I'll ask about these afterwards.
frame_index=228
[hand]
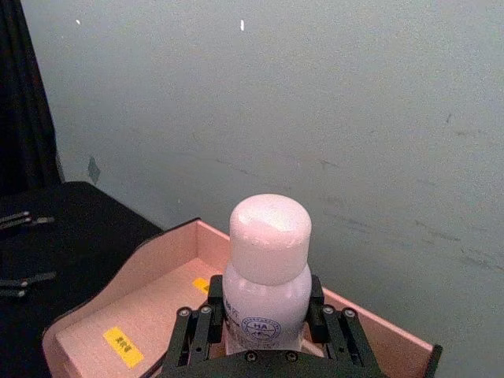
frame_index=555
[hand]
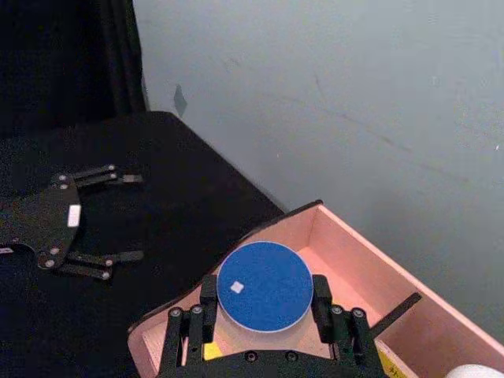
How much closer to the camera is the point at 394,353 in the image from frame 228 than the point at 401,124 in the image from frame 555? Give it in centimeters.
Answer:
4.1 centimetres.
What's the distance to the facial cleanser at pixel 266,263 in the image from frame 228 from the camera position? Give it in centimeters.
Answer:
~11.9 centimetres.
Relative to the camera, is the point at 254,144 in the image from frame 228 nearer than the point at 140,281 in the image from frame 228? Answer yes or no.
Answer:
No.
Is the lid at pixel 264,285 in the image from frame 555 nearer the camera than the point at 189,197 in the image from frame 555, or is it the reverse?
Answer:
The lid at pixel 264,285 in the image from frame 555.
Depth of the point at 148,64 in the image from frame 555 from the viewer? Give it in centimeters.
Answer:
~78.0 centimetres.
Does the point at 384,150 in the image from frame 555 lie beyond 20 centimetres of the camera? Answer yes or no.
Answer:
Yes.
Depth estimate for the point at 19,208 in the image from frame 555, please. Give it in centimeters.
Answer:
~25.0 centimetres.
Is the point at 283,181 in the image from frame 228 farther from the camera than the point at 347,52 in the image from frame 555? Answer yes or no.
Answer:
Yes.
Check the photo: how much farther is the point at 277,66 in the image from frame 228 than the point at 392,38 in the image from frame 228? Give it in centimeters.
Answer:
~8.3 centimetres.
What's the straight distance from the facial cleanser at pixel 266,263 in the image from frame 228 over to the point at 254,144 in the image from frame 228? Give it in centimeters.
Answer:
~30.3 centimetres.
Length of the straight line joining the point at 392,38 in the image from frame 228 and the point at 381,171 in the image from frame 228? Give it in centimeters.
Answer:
~12.2 centimetres.
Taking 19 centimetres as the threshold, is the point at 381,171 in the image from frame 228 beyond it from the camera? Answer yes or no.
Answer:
Yes.
